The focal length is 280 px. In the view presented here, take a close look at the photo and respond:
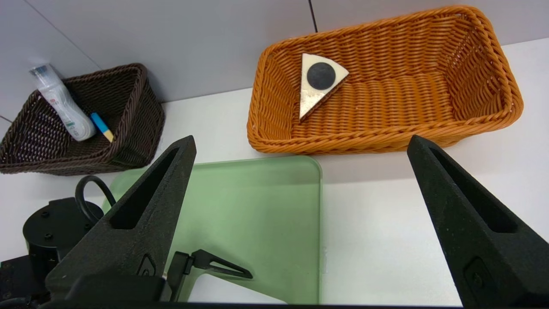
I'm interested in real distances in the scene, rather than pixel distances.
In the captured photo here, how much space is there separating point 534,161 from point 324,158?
247 mm

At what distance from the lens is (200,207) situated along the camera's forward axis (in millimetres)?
429

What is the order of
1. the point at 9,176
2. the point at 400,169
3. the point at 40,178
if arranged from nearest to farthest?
1. the point at 400,169
2. the point at 40,178
3. the point at 9,176

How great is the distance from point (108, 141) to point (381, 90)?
53.0 cm

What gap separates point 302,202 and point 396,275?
141 millimetres

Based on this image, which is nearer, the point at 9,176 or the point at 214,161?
the point at 214,161

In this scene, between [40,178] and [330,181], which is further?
[40,178]

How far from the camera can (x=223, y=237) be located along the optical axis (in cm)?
39.1

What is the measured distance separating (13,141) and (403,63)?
2.321 ft

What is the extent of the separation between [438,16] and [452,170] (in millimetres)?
368

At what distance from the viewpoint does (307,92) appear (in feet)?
1.298

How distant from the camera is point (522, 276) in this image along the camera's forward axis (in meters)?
0.057

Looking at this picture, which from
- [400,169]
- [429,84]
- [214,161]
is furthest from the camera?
[214,161]

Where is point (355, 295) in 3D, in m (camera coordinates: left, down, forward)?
(-0.087, 0.155, 0.308)

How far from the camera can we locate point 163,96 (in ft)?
1.891

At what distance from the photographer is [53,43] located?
476mm

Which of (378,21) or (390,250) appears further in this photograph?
(378,21)

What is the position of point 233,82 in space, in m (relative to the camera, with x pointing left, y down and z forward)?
(0.081, -0.139, 0.524)

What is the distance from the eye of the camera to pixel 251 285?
0.345 m

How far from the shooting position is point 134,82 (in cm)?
51.6

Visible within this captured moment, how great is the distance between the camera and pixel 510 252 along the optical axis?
0.202ft

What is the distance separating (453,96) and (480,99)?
0.056 metres

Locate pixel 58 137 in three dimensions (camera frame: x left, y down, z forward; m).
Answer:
(0.468, -0.041, 0.590)
